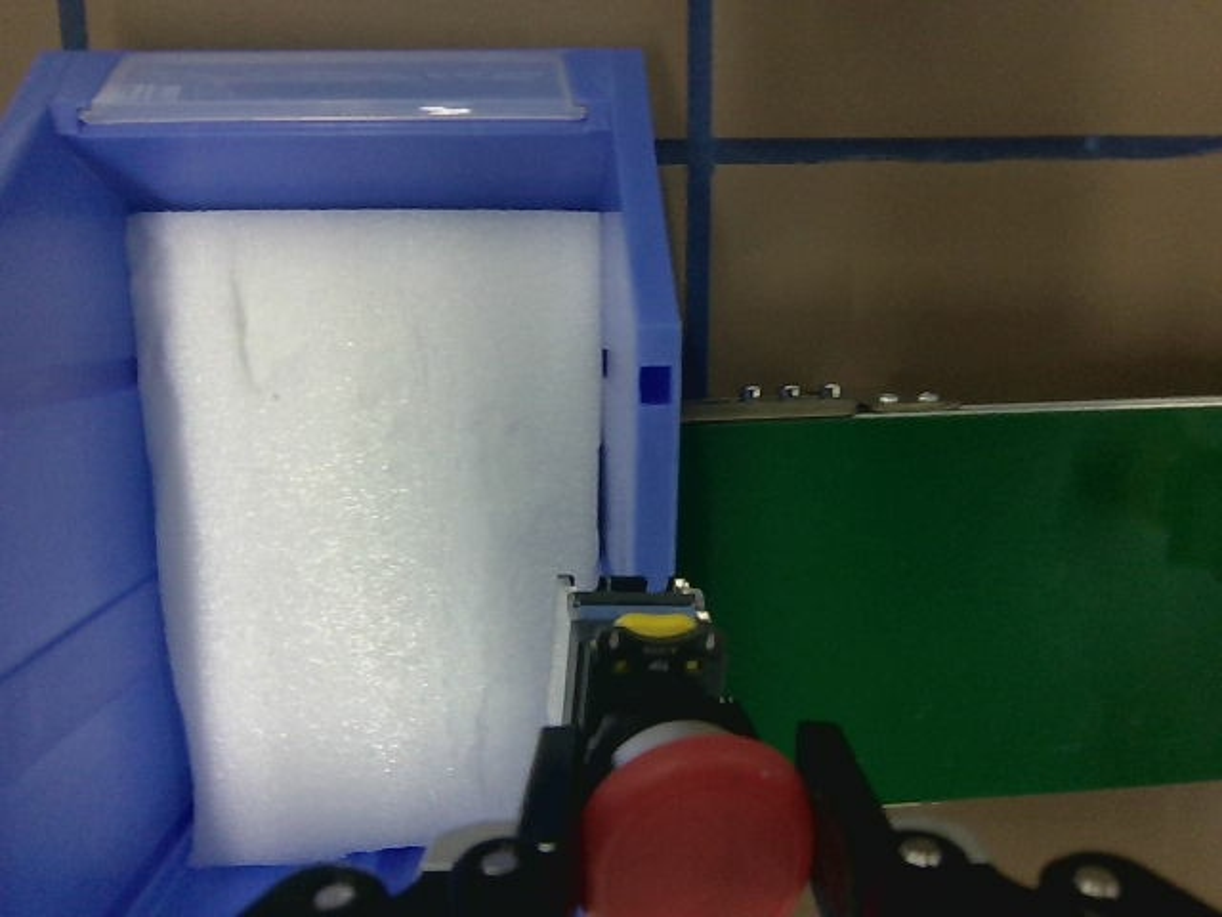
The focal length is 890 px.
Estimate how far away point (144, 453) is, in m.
0.333
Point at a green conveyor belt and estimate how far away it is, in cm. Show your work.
Position in the image: (955, 595)
Edge pixels: (949, 416), (961, 796)
Span in pixels = √((961 − 949)² + (796 − 416)²) = 380 px
Actual span ≈ 14.5 cm
Depth = focal length × actual span ÷ span in pixels = 890 × 14.5 ÷ 380 = 34.0 cm
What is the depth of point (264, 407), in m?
0.331
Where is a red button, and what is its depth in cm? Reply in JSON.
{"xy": [692, 828], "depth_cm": 12.7}
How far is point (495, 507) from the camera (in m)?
0.343
